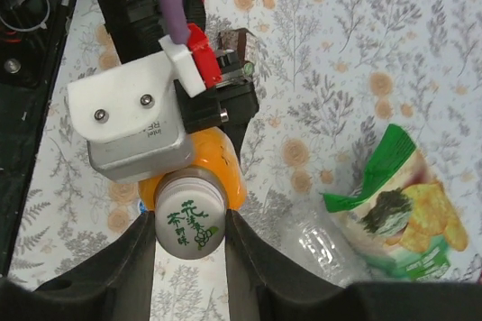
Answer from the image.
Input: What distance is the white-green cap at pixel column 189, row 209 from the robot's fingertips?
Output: 0.7 cm.
